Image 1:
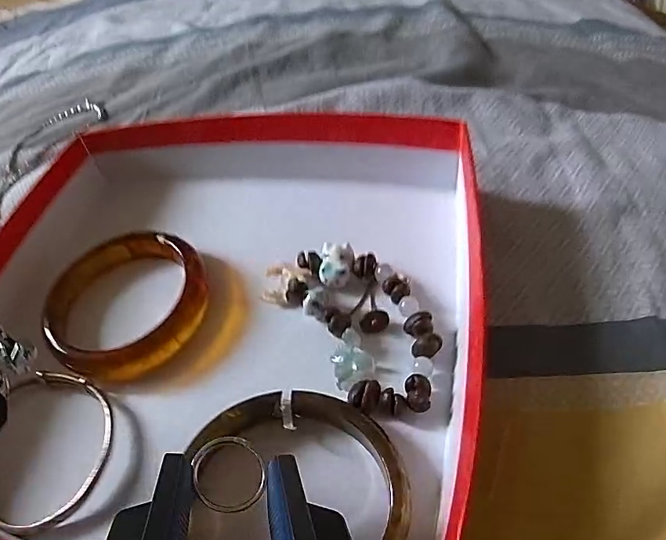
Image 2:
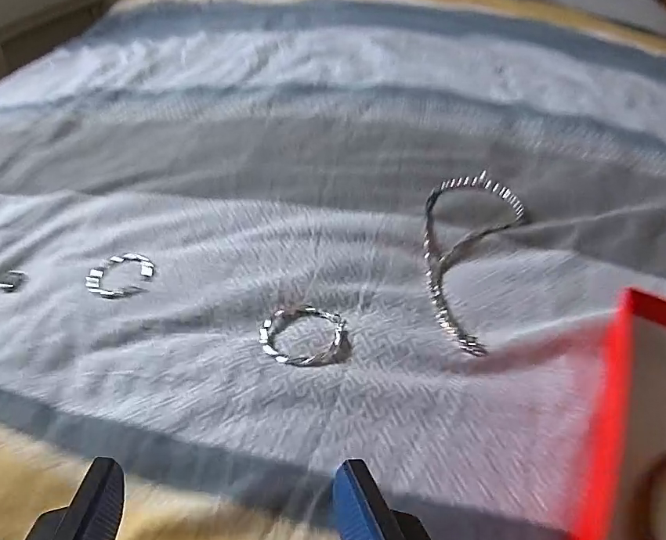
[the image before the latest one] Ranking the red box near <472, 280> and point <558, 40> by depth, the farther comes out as point <558, 40>.
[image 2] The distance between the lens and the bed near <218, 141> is 0.406 m.
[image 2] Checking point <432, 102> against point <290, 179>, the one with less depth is point <290, 179>.
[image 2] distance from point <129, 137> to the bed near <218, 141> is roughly 0.110 m
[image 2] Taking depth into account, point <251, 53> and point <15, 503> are 0.657 m apart.
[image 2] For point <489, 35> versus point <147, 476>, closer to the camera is point <147, 476>.
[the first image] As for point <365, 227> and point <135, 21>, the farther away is point <135, 21>.
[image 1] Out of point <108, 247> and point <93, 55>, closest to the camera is point <108, 247>.
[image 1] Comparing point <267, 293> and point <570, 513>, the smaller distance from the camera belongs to point <570, 513>.
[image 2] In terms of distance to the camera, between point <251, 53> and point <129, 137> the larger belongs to point <251, 53>.
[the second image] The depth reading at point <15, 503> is 0.158 m.
